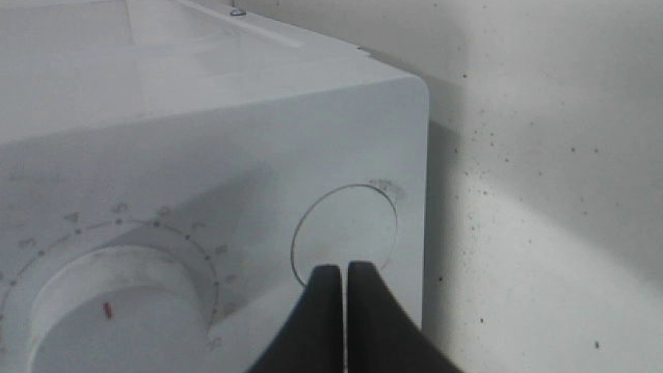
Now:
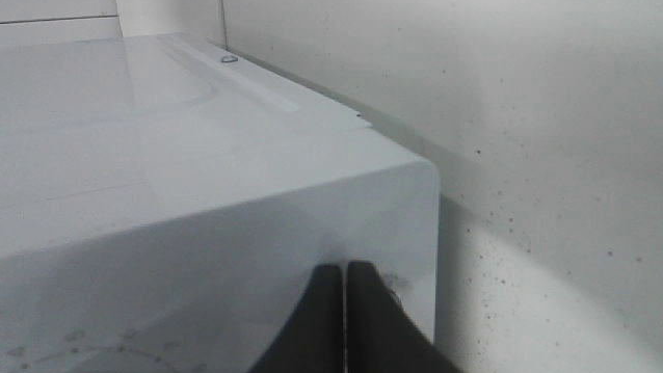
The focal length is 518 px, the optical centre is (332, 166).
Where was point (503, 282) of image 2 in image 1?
[485, 193]
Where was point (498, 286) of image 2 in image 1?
[480, 198]
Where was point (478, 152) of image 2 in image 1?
[464, 76]
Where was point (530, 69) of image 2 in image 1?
out of view
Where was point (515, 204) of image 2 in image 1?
[496, 119]
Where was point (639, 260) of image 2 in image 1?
[596, 150]
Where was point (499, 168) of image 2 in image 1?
[482, 89]
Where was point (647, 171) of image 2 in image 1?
[602, 70]
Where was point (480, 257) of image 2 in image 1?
[466, 173]
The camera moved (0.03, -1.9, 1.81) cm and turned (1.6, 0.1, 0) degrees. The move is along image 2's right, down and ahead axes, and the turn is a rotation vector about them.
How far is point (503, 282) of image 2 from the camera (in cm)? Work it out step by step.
Same point in image 1: (485, 193)
Lens distortion: small
Corrected for the turn = (485, 193) rotated by (-1.6, -0.1, 0) degrees = (484, 208)
Disparity in y = 208 - 282 = -74 px
Pixels from centre = 208 - 166 = 42 px
Depth = (focal length * move down - pixels from centre * move ahead) / disparity = (518 * (-1.9) - 42 * 1.81) / (-74) = (-984.2 - 76.02) / (-74) = -1060.22 / (-74) = 14.3 cm
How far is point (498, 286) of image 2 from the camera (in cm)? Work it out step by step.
Same point in image 1: (480, 198)
Lens distortion: small
Corrected for the turn = (480, 198) rotated by (-1.6, -0.1, 0) degrees = (479, 213)
Disparity in y = 213 - 286 = -73 px
Pixels from centre = 213 - 166 = 47 px
Depth = (focal length * move down - pixels from centre * move ahead) / disparity = (518 * (-1.9) - 47 * 1.81) / (-73) = (-984.2 - 85.07) / (-73) = -1069.27 / (-73) = 14.6 cm
